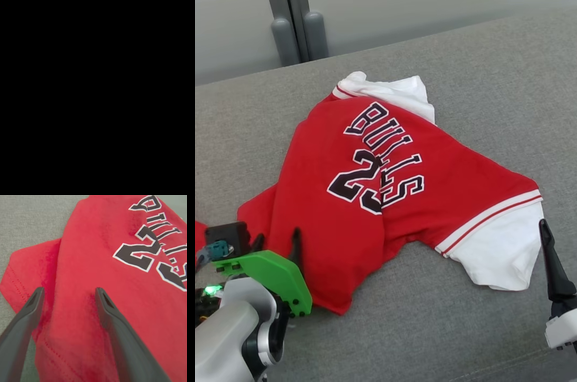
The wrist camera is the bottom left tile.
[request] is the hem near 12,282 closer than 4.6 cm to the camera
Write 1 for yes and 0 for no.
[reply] 0
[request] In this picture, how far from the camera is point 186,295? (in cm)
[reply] 14.9 cm
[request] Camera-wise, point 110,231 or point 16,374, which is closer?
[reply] point 16,374
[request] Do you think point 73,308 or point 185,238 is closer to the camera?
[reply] point 73,308
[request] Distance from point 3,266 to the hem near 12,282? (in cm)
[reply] 3.1 cm
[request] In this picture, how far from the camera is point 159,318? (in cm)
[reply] 13.2 cm
